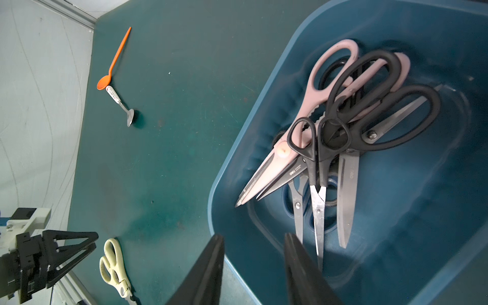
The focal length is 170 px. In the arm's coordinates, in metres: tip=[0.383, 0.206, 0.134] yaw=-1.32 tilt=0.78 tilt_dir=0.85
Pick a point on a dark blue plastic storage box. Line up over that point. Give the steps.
Dark blue plastic storage box: at (419, 234)
Spot straight below the gripper: (293, 215)
Offset right in the picture ≈ 0.097 m
Offset up in the picture ≈ -0.003 m
Picture right, in the arm's axes = (cos(yaw), sin(yaw)) = (cos(-1.32), sin(-1.32)) = (0.248, -0.969)
Picture up, in the arm's axes = (-sin(yaw), cos(yaw)) = (0.969, 0.248)
Move = offset right * picture right + offset up * picture up = 0.097 * (0.248, -0.969) + (-0.003) * (0.969, 0.248) = (0.021, -0.095) m
Goal = tip + move = (0.383, 0.206) + (0.021, -0.095) = (0.404, 0.111) m
Distance to move = sqrt(0.021^2 + (-0.095)^2) = 0.097 m
Lined up to begin with (within 0.02 m)? 0.097 >= 0.02, so no
